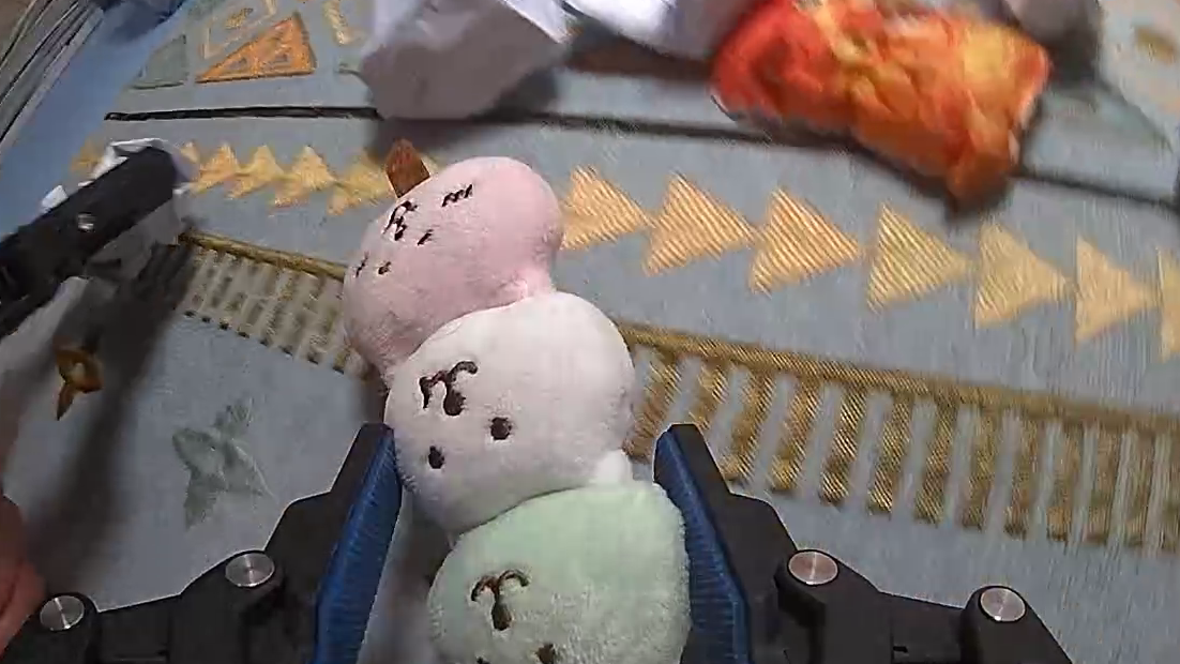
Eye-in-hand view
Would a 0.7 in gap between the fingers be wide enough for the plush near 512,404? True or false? False.
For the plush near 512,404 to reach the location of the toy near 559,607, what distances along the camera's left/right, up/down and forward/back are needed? Right: 0.3 in, down: 1.1 in, back: 0.6 in.
